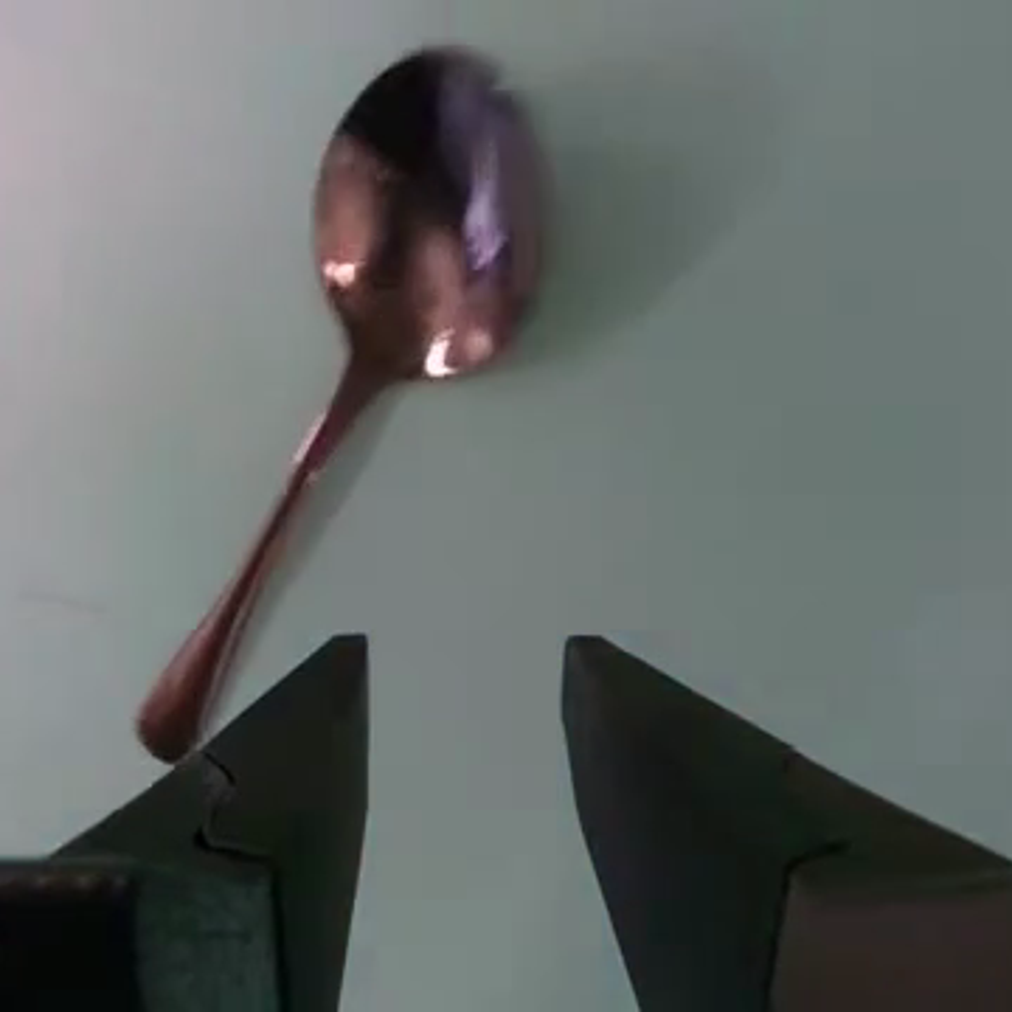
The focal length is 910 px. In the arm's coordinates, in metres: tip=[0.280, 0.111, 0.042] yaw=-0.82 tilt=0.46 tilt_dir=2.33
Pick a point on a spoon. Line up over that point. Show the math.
Spoon: at (428, 164)
Going straight down, the gripper lands at: (585, 532)
Error right in the image ≈ -0.024 m
Error up in the image ≈ 0.058 m
Image right, in the arm's axes = (cos(yaw), sin(yaw)) = (cos(-0.82), sin(-0.82)) = (0.682, -0.731)
Image up, in the arm's axes = (-sin(yaw), cos(yaw)) = (0.731, 0.682)
Move = error right * image right + error up * image up = -0.024 * (0.682, -0.731) + 0.058 * (0.731, 0.682) = (0.026, 0.057) m
Goal = tip + move = (0.280, 0.111) + (0.026, 0.057) = (0.306, 0.168) m
Distance to move = sqrt(0.026^2 + 0.057^2) = 0.063 m
Lined up before the move (within 0.02 m)? 0.063 >= 0.02, so no
